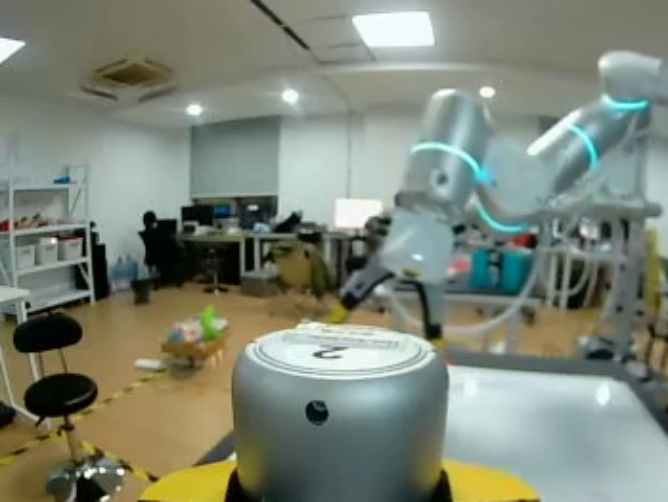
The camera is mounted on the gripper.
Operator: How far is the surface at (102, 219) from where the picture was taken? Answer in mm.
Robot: ~4696 mm.
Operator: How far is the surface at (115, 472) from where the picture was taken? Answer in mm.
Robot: ~1332 mm.
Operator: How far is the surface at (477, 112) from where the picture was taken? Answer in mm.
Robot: ~533 mm.
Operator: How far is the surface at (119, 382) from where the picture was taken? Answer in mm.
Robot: ~2299 mm.
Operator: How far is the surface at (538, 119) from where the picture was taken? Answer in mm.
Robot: ~4546 mm.
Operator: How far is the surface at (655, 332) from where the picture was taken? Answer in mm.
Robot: ~1969 mm.
